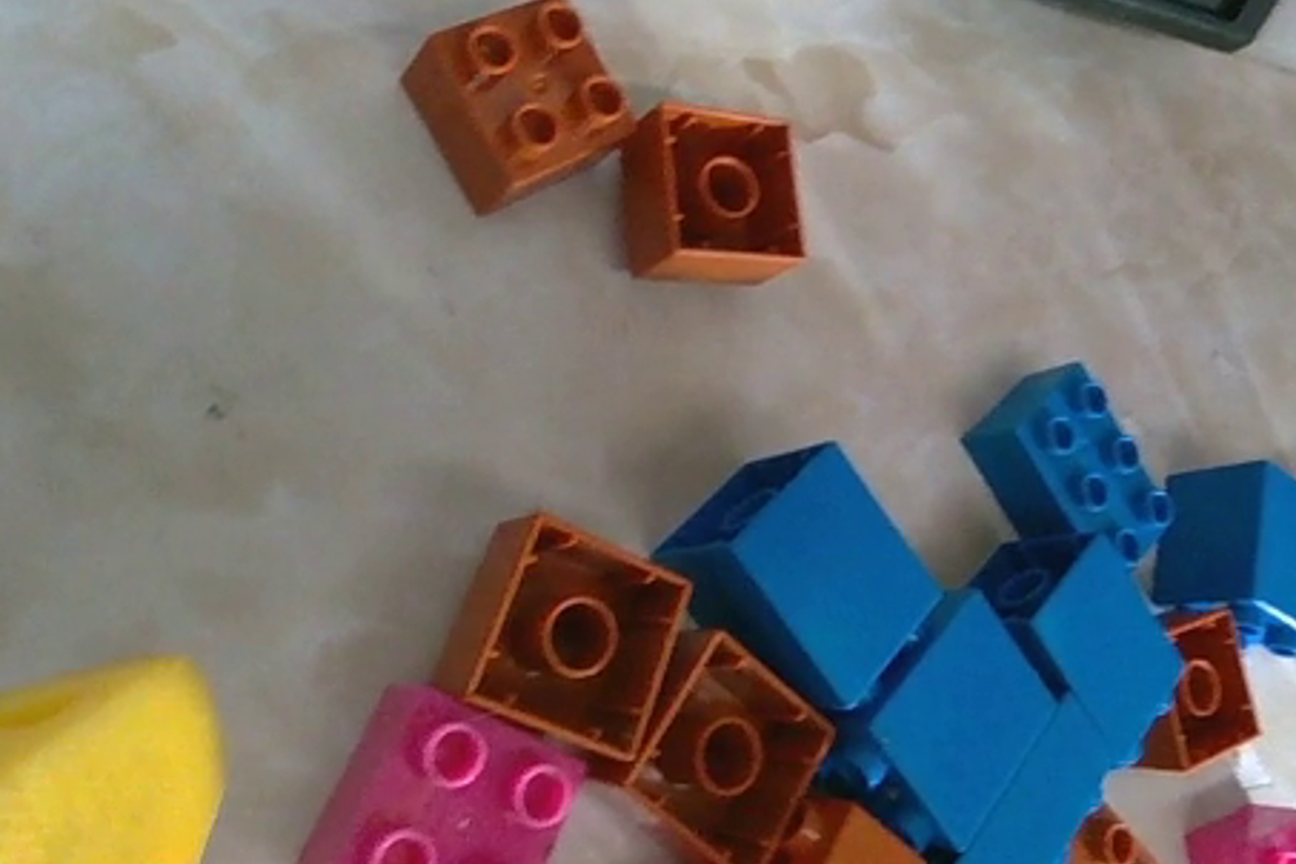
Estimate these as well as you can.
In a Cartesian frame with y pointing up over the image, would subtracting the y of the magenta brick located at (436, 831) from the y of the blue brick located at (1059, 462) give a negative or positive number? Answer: positive
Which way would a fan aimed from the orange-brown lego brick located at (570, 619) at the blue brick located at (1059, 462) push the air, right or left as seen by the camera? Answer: right
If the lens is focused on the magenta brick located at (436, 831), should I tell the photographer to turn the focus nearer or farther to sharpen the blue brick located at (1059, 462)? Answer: farther
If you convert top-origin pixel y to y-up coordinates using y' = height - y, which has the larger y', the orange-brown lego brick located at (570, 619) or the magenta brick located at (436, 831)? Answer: the orange-brown lego brick
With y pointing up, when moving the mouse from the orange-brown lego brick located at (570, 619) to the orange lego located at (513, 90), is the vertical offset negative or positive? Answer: positive
